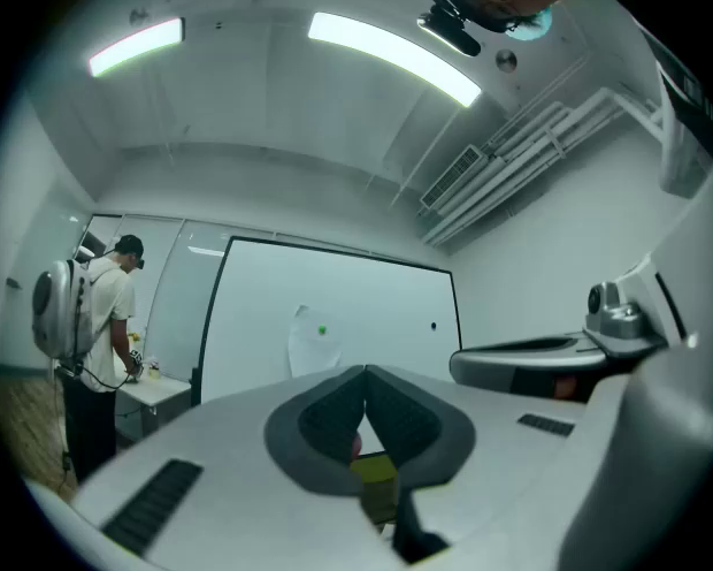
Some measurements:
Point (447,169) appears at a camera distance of 152.6 cm.
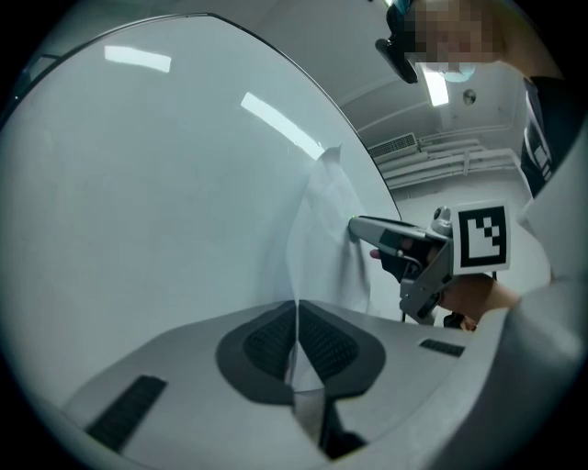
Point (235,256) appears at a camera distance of 8.6 cm.
